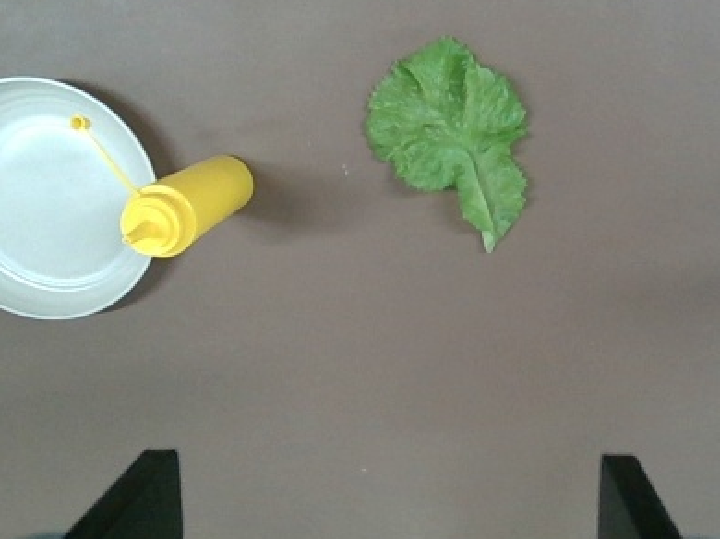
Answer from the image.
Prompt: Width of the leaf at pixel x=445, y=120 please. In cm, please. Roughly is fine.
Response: It measures about 14 cm.

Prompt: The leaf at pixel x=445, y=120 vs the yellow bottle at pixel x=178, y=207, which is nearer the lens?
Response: Looks like the yellow bottle.

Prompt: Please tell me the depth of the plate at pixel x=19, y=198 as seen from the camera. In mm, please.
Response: The plate at pixel x=19, y=198 sits about 591 mm away.

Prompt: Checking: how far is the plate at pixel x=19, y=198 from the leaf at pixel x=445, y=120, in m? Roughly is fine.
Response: Approximately 0.36 m.

